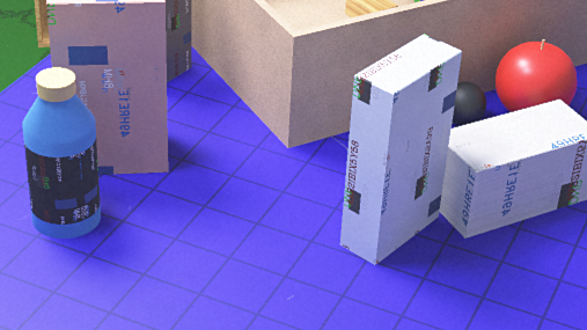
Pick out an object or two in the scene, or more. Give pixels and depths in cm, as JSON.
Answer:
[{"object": "bottle", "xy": [61, 159], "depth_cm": 100.6}, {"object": "box", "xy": [398, 146], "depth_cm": 98.4}, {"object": "ball", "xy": [469, 103], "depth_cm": 118.9}]

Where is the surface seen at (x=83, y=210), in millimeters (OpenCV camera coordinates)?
(-173, 37, 1044)

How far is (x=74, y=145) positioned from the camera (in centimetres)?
100.3

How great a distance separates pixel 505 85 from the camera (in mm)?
1202

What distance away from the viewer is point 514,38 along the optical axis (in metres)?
1.25

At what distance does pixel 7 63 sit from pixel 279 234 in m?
1.58

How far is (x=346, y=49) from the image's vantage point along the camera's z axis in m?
1.14

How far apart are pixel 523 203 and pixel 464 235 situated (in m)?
0.06

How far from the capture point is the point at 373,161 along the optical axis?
988 mm

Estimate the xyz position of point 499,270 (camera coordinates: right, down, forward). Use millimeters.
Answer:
(173, 88, 1043)

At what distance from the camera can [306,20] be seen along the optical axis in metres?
1.37

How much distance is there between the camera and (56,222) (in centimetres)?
104.3

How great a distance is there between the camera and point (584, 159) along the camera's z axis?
1.09 meters
